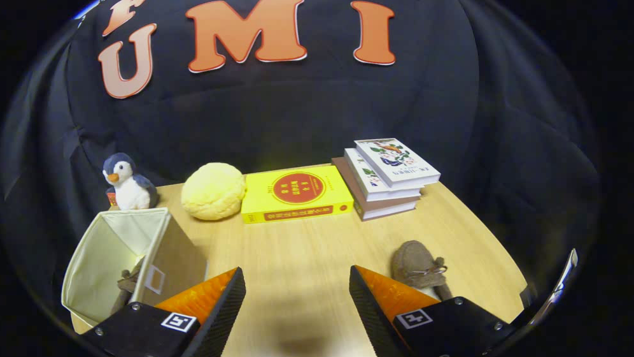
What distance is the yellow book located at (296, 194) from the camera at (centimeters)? 48.8 centimeters.
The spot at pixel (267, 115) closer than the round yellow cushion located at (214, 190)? Nope.
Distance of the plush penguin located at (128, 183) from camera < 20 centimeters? Nope.
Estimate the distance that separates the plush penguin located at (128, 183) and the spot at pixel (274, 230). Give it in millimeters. 428 millimeters.
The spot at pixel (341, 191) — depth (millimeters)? 500 millimeters.
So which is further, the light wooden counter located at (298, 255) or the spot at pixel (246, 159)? The spot at pixel (246, 159).
